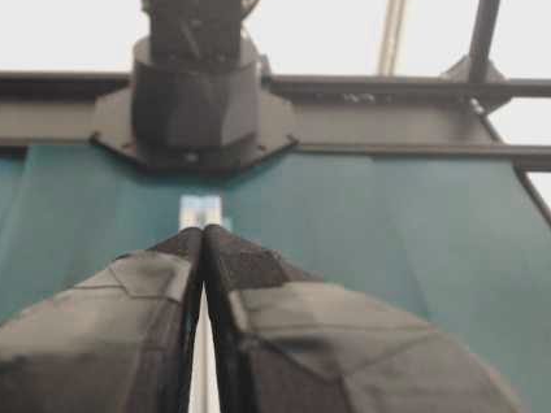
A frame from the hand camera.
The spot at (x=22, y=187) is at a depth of 69.1 cm.
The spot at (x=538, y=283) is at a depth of 61.9 cm.
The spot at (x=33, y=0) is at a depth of 118.4 cm.
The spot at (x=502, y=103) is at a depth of 94.4 cm.
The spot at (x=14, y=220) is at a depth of 64.7 cm.
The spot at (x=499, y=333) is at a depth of 56.6 cm.
